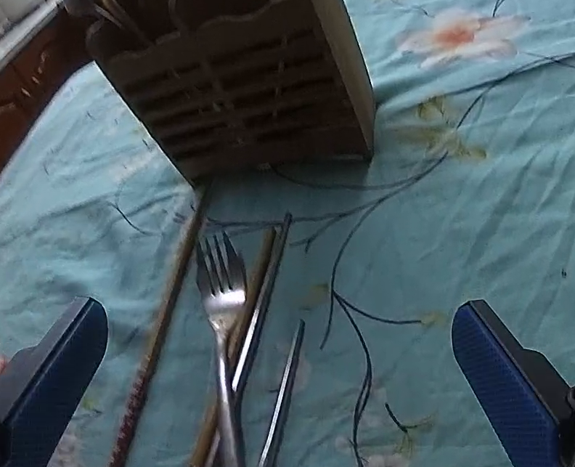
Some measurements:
Q: Find the distance between point (6,26) and the camera.
A: Approximately 143.4 cm
Q: Which is nearest the camera out of point (285,157) and point (305,378)?
A: Point (305,378)
Q: Which is nearest the camera out of point (274,170) and point (35,9)?
A: Point (274,170)
